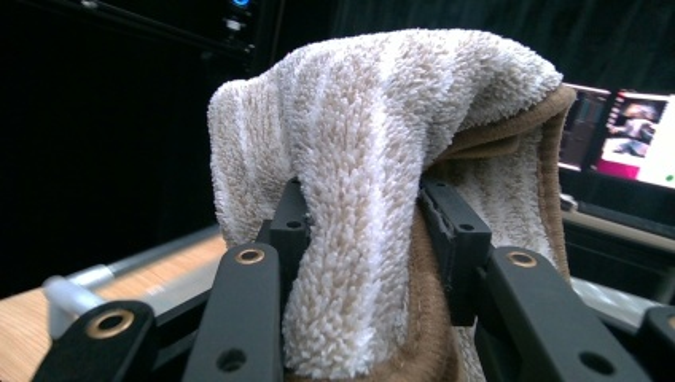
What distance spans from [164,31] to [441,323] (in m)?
1.279

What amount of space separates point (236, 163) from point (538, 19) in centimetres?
208.5

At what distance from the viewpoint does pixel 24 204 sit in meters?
0.962

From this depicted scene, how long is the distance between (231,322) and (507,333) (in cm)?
5.0

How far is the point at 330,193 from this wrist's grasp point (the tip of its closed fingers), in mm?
37

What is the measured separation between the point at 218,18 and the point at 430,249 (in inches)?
57.00

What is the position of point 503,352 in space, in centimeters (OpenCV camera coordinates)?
(3.2, 3.1, 6.5)

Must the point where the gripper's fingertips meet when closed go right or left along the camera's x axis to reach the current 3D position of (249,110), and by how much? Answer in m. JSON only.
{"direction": "left", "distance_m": 0.037}

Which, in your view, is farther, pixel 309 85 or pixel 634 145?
pixel 634 145

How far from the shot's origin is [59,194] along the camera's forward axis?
1035 millimetres

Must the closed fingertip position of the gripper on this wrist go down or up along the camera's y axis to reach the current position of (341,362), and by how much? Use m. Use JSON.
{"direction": "down", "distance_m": 0.026}

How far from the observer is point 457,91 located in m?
0.082

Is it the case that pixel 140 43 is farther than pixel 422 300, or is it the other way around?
pixel 140 43

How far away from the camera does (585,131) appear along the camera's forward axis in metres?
1.435

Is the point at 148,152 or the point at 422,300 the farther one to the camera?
the point at 148,152

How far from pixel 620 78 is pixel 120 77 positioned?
6.843ft

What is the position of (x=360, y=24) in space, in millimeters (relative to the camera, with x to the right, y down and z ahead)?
(137, -963, 1999)

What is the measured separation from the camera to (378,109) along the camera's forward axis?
80 millimetres

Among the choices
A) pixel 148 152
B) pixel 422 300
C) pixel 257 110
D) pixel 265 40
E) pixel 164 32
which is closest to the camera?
pixel 422 300

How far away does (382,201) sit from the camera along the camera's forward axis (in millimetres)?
75

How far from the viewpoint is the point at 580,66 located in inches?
65.71

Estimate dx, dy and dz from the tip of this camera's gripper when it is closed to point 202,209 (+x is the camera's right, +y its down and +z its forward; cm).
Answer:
(-60.7, 7.6, 143.1)

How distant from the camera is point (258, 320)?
0.176 feet

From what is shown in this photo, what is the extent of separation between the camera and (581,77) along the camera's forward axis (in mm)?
1673

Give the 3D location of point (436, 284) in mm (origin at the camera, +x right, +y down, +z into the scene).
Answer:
(23, 21, 79)

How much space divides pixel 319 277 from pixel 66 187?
1272 millimetres

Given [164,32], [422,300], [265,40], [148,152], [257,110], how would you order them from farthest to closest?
[265,40], [148,152], [164,32], [257,110], [422,300]
